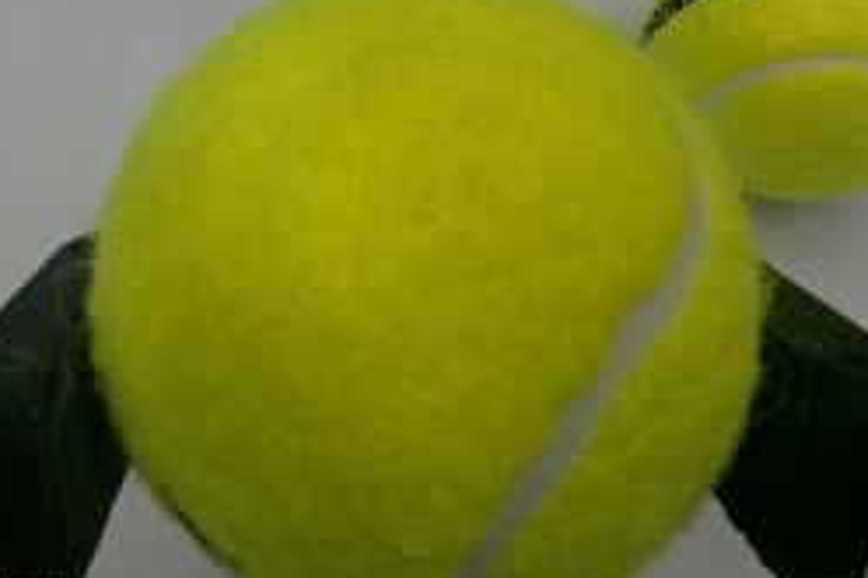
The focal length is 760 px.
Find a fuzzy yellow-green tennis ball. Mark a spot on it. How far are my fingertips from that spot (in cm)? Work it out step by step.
Where the fingertips would meet: at (391, 274), depth ≈ 11.2 cm
Fuzzy yellow-green tennis ball: at (428, 292), depth ≈ 5.3 cm
Forward = object depth - fingertip depth = 5.3 - 11.2 = -5.9 cm
Right of the fingertips ≈ -0.2 cm
Down from the fingertips ≈ -0.2 cm
Straight-line distance = √(forward² + right² + down²) = √((-5.9)² + (-0.2)² + (-0.2)²) = 5.9 cm
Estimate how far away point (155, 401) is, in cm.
6.0
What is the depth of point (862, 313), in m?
0.170
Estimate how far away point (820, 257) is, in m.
0.176
